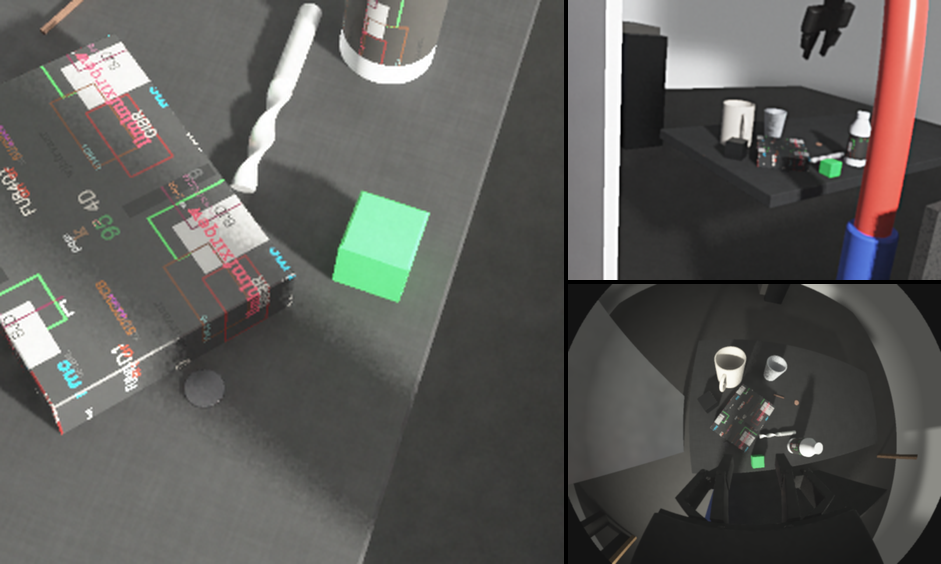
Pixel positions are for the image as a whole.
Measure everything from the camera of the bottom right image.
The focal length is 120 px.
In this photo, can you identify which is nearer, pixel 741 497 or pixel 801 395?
pixel 801 395

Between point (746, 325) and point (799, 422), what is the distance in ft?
5.192

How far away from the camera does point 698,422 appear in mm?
375

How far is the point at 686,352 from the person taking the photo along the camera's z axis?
110.9cm

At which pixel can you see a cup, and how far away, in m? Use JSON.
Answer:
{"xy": [775, 365], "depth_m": 0.406}

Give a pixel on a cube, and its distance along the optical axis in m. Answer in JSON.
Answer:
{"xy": [757, 460], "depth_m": 0.363}

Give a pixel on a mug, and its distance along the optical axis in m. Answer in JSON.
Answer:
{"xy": [729, 362], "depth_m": 0.381}

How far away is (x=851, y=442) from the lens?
19.33 inches

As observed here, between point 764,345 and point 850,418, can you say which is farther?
point 850,418

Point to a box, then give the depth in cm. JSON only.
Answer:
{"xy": [743, 417], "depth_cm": 37.1}

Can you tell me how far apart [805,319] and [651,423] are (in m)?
2.596

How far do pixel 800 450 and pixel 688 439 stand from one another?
40.49 inches

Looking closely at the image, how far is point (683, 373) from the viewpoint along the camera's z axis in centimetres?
108.5

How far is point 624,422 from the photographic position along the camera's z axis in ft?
1.029

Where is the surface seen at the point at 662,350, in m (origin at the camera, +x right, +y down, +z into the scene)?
(-1.153, -0.920, 1.051)

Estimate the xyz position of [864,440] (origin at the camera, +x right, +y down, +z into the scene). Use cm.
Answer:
(63.6, 9.3, 51.7)

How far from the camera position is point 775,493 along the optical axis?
82.5cm

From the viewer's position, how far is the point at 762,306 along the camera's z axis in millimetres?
1400

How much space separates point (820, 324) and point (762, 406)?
2.571 m

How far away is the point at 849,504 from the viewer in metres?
0.469

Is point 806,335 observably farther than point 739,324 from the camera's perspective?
Yes

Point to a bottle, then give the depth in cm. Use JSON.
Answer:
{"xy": [804, 446], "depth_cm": 32.1}
